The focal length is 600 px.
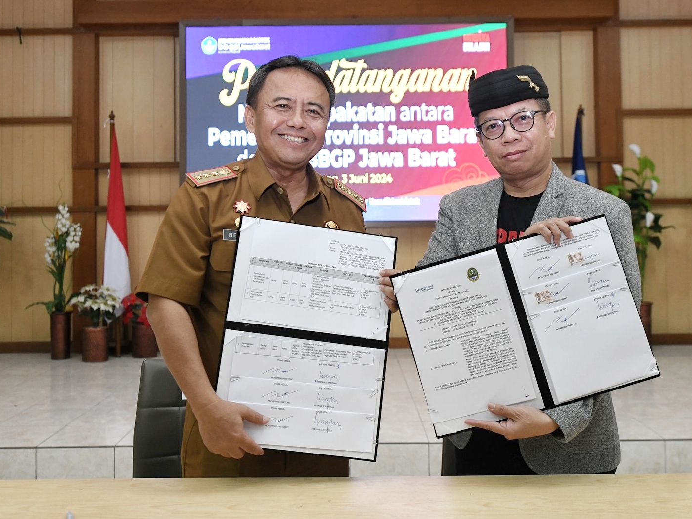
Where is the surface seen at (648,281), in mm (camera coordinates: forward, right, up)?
(5452, 2765, -205)

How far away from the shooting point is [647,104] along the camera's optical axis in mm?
5445

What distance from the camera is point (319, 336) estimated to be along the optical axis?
1175mm

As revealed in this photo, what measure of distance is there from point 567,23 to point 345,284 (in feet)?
16.9

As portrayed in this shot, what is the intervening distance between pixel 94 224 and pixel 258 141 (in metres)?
4.64

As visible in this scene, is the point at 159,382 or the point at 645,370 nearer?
the point at 645,370

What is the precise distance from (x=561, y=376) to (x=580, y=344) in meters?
0.07

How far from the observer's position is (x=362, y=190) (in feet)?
17.1

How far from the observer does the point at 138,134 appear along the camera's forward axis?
18.2 ft

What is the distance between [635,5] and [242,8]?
3.53 meters

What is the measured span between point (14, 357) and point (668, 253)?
5.88 m

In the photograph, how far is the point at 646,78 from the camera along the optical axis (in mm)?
5430

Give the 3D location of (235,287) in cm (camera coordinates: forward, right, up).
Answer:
(117, -21, -5)

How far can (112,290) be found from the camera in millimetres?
5052

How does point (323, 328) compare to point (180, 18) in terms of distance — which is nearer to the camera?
point (323, 328)

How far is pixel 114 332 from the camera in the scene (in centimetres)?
533

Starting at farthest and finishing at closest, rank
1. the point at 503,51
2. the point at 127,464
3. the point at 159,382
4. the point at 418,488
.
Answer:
the point at 503,51
the point at 127,464
the point at 159,382
the point at 418,488

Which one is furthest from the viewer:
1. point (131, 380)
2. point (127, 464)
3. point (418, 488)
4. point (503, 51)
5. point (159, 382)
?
point (503, 51)

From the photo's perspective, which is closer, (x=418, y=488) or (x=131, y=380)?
(x=418, y=488)

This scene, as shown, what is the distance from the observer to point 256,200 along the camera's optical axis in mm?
1368

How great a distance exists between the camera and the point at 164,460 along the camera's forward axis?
5.70ft

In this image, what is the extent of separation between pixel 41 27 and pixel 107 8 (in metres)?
0.66

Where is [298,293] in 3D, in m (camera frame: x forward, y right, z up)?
(1.18, -0.09, -0.07)
